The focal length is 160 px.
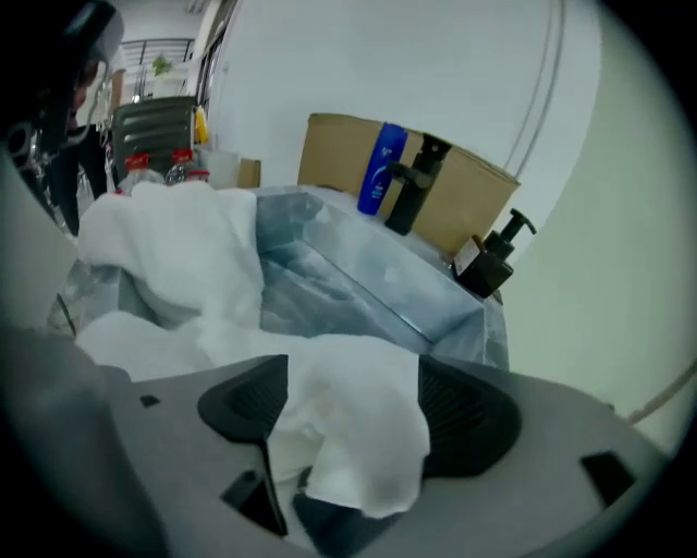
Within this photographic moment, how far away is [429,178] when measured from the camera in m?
0.21

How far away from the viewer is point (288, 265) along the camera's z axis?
1.122 feet

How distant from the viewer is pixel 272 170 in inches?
25.10

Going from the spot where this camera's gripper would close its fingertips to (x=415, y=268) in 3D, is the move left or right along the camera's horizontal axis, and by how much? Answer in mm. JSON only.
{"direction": "right", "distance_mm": 117}

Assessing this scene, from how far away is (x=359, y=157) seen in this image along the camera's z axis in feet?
1.23

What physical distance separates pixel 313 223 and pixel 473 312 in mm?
364

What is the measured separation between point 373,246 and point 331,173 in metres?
0.31

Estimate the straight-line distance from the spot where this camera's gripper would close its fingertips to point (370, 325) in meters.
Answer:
0.19

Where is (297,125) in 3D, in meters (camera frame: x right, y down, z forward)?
(-0.186, -0.550, 0.467)

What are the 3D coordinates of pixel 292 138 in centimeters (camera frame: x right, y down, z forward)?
(-21.5, -52.3, 50.5)

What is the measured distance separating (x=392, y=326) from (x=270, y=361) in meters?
0.26

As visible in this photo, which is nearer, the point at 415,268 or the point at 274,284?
the point at 415,268

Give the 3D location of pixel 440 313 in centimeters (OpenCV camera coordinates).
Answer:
(15.7, 6.5, 25.6)

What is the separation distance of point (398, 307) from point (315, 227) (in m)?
0.26

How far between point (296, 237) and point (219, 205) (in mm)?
207

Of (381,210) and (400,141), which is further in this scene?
(381,210)

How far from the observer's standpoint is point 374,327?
0.941 feet

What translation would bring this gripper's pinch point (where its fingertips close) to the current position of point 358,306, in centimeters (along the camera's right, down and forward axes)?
(2.7, 0.7, 20.6)

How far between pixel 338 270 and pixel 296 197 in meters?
0.18

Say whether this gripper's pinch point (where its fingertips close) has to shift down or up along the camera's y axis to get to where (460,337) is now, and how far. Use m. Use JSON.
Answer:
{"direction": "down", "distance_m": 0.042}

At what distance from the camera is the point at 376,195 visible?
30.4 cm

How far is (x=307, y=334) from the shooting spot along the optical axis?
248 millimetres

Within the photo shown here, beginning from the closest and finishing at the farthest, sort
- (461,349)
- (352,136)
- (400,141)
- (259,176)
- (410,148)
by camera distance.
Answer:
(461,349)
(400,141)
(410,148)
(352,136)
(259,176)

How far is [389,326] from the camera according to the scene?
0.29 meters

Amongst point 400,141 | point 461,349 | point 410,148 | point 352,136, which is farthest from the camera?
point 352,136

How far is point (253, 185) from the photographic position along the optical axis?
0.73 meters

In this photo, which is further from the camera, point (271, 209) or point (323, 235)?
point (323, 235)
